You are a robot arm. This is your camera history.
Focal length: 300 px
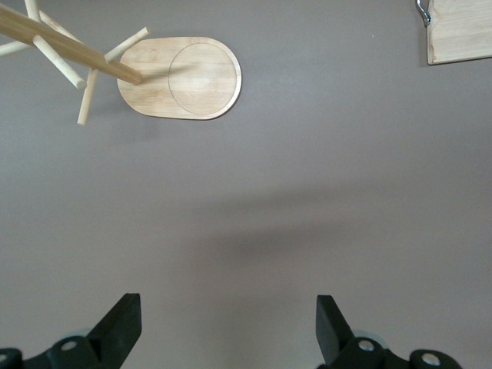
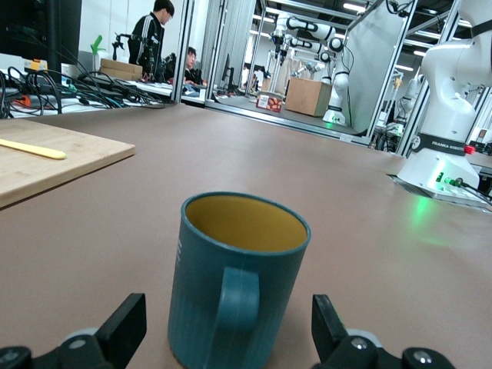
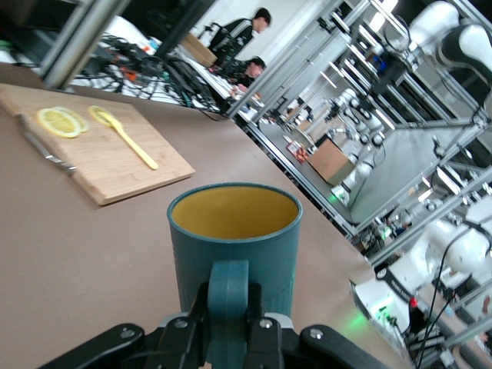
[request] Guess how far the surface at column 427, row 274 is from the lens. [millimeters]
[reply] 915 mm
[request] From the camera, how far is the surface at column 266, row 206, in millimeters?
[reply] 201 mm
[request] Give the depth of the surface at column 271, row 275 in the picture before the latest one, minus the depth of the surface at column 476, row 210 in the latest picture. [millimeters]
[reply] -738 mm
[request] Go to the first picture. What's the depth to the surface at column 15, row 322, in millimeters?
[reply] 631 mm
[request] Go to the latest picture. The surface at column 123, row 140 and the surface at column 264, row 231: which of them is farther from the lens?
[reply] the surface at column 123, row 140
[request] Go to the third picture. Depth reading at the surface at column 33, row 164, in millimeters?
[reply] 393 mm
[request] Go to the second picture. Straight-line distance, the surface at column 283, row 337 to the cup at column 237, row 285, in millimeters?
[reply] 108 mm
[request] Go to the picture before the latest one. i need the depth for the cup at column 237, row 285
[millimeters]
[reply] 142 mm
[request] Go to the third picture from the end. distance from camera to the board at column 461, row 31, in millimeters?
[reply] 467 mm
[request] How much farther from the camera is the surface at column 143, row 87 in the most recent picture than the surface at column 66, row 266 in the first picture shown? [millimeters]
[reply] 338 mm
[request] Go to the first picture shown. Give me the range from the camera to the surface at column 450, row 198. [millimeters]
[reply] 531 mm
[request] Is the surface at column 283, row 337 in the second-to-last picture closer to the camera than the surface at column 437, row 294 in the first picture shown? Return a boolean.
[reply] true
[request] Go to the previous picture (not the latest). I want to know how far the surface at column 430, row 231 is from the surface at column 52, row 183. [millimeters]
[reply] 587 mm
